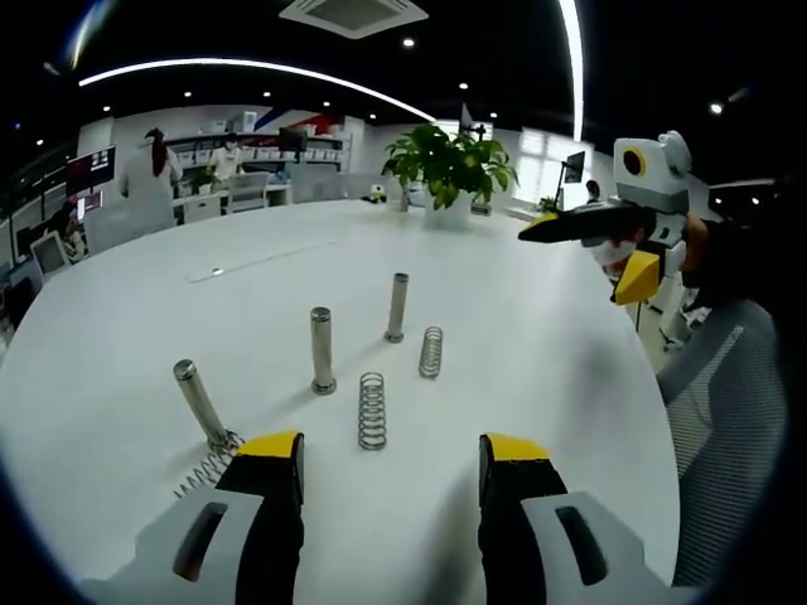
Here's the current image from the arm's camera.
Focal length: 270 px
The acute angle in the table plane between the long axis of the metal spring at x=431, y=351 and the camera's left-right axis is 82 degrees.
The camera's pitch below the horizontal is 26 degrees.
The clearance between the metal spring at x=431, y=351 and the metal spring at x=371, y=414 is 30 millimeters.
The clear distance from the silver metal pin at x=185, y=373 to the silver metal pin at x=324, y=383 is 65 millimeters.
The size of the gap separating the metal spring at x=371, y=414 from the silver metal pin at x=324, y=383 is 15 millimeters.
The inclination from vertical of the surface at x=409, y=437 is 90 degrees.
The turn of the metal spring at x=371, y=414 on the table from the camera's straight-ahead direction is 10 degrees.
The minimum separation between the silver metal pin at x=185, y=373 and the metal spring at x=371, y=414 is 73 millimeters.
